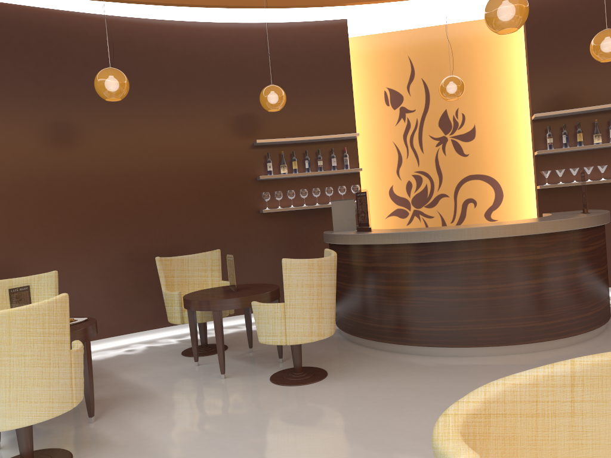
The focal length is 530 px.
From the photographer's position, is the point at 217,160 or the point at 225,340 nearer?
the point at 225,340

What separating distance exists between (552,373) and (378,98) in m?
6.93

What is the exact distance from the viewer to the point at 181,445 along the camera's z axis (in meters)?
3.21

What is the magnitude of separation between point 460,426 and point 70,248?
5.76m

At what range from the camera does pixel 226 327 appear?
257 inches

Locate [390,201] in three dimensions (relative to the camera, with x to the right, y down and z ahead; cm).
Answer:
(124, -40, 769)

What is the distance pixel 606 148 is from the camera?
20.9 ft

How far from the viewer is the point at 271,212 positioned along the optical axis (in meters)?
6.84

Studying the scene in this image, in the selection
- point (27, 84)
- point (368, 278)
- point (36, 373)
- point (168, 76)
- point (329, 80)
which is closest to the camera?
point (36, 373)

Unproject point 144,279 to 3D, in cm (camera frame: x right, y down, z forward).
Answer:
(-191, 60, 626)

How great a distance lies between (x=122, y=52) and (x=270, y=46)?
1.82m

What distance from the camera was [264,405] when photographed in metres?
3.77

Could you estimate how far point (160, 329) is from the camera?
6443 millimetres

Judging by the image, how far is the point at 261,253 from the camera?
22.4ft

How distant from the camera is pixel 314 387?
4048 mm

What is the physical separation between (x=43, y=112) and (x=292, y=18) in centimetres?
328

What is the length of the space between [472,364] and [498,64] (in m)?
4.77

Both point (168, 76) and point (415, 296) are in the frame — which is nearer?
point (415, 296)

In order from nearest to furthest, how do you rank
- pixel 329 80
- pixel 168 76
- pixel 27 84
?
pixel 27 84, pixel 168 76, pixel 329 80

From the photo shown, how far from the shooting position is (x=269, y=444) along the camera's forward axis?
10.3 ft

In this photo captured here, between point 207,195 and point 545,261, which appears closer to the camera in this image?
point 545,261

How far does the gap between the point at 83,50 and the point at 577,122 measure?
5.82 metres

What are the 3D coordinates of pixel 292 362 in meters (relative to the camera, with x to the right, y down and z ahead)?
(-0.12, 1.21, 4.77)
